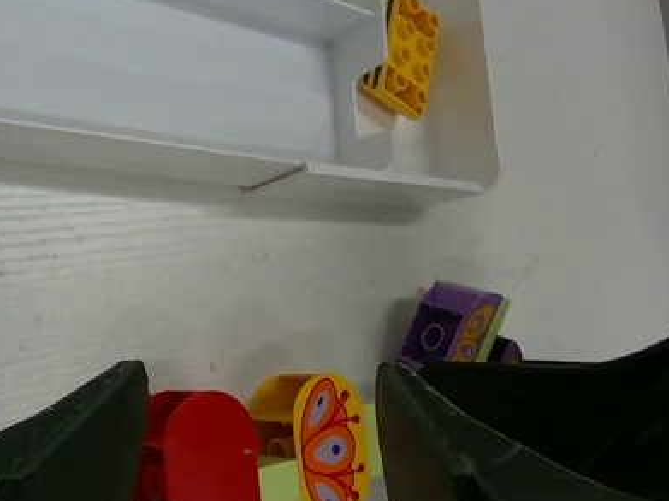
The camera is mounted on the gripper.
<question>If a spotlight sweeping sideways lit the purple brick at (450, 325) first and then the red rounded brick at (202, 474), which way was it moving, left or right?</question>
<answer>left</answer>
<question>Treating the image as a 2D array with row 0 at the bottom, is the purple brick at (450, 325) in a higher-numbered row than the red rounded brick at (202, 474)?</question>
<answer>yes</answer>
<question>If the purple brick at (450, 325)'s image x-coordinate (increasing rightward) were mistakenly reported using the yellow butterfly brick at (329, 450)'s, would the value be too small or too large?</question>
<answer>too small</answer>
